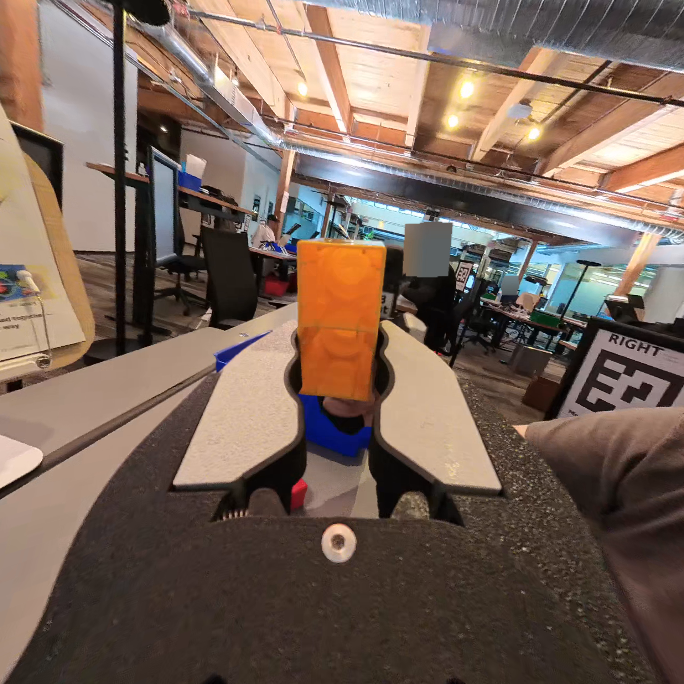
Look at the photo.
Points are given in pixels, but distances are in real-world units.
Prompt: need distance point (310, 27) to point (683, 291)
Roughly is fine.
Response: 6.7 meters.

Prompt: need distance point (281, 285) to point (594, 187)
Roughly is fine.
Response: 5.4 meters.

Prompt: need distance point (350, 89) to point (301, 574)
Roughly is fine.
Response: 5.7 meters.

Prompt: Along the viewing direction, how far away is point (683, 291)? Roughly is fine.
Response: 4.7 meters.

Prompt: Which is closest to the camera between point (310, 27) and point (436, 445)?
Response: Point (436, 445).

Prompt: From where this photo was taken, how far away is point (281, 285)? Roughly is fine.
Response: 4.8 meters.

